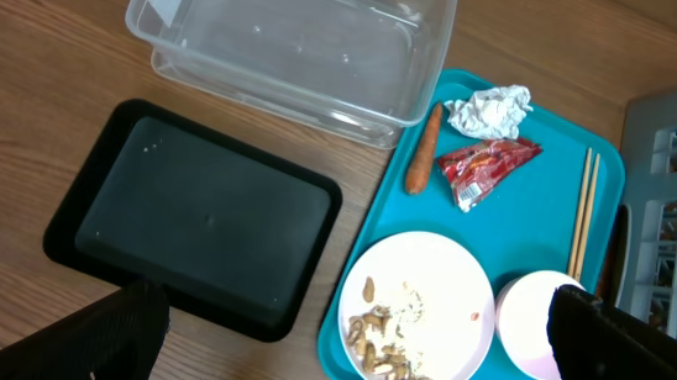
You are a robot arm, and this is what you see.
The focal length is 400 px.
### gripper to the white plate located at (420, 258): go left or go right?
Relative to the end effector, the white plate located at (420, 258) falls on the right.

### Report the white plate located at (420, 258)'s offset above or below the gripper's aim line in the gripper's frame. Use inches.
For the arm to point straight at the white plate located at (420, 258), its up/down shift in the tool frame is 10 inches down.

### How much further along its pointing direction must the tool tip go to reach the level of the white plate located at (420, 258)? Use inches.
Along the tool axis, the white plate located at (420, 258) sits beyond the tool tip by 12 inches.

